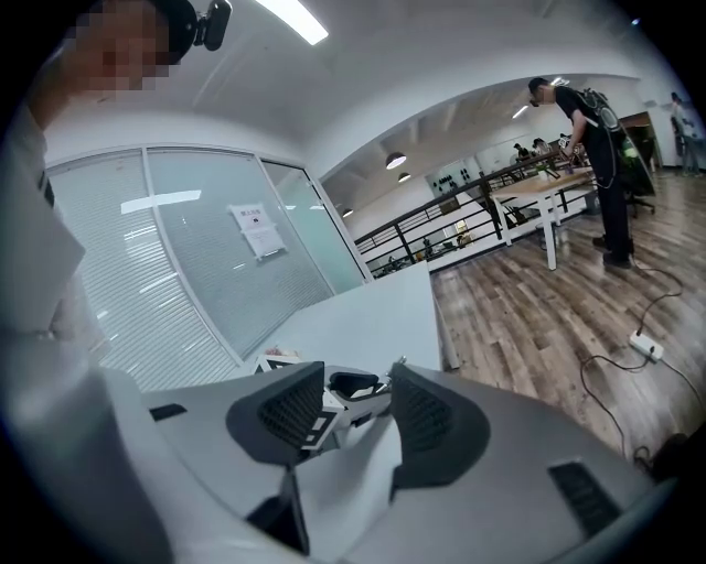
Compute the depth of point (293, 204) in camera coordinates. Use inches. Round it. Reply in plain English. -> In camera coordinates, point (293, 204) has a depth of 69 inches.
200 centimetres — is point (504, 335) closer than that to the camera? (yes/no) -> yes
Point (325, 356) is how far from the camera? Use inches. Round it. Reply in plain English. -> Along the camera's viewing axis, point (325, 356) is 19 inches out.
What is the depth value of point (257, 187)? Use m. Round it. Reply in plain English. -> The estimated depth of point (257, 187) from the camera is 1.30 metres.
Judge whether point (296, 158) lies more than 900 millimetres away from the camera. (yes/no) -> yes
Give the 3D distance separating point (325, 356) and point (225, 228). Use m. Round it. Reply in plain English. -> The 3D distance between point (325, 356) and point (225, 228) comes to 1.12 metres.
